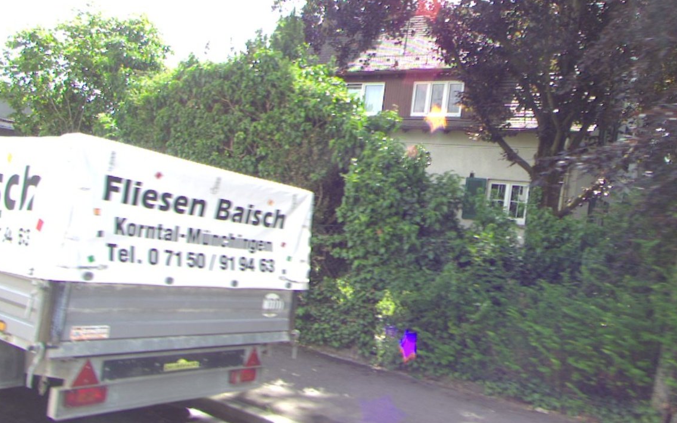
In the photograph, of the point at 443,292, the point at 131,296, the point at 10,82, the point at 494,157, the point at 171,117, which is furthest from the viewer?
the point at 494,157

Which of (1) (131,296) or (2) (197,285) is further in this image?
(2) (197,285)

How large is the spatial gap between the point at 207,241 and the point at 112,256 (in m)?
0.66

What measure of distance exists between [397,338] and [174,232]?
3.36m

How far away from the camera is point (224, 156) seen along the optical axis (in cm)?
880

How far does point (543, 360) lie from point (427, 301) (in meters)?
1.26

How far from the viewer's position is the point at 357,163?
7.06 m

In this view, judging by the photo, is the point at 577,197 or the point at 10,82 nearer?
the point at 10,82

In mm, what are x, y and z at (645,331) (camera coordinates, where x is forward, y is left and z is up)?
(4748, -2626, -983)

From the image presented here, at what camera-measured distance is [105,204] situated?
10.5ft

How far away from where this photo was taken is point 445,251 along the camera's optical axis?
21.3ft

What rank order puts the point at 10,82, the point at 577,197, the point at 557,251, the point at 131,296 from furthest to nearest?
1. the point at 577,197
2. the point at 10,82
3. the point at 557,251
4. the point at 131,296

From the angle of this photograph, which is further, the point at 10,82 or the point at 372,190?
the point at 10,82

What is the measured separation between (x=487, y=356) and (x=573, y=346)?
1.00 m

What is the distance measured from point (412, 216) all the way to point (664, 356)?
9.54 ft

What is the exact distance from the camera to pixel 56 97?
1419 centimetres

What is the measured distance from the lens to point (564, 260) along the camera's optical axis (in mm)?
6349

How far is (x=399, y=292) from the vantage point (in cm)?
612

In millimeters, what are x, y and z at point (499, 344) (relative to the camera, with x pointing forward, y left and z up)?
(5649, -1605, -1276)

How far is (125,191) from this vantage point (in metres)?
3.29

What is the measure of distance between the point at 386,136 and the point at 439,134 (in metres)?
9.07

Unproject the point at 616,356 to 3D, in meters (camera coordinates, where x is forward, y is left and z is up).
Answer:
(5.00, -2.50, -1.25)

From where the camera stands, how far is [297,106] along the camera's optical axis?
23.7 ft
